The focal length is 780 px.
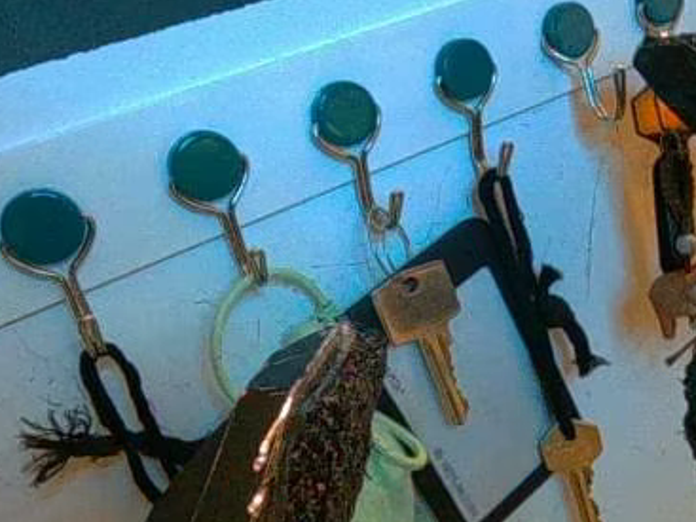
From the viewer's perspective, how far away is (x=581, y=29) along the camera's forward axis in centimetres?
25.4

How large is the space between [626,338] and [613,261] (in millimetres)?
32

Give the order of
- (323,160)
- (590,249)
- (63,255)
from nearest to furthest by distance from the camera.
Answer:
(63,255) < (323,160) < (590,249)

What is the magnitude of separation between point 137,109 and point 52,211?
3.5 centimetres

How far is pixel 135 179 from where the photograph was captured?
21.6cm

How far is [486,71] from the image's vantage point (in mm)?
244

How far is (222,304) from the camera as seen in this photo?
0.226 metres

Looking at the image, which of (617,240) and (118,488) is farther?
(617,240)

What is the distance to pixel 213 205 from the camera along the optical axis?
0.727 feet

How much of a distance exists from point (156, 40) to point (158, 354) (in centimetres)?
8.6

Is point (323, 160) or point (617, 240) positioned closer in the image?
point (323, 160)

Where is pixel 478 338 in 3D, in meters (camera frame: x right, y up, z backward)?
(0.044, -0.026, -0.257)

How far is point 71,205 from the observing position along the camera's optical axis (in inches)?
8.16

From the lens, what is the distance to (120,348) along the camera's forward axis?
0.723 ft

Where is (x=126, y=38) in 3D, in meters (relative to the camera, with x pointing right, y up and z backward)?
(-0.058, 0.059, -0.211)

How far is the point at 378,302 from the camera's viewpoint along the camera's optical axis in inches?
9.21

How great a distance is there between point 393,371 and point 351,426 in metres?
0.146

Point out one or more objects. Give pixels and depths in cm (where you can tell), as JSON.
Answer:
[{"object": "black-framed tag", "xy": [492, 371], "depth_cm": 26.1}, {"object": "brass key", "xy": [423, 327], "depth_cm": 23.8}, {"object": "black cord", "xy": [112, 403]}]
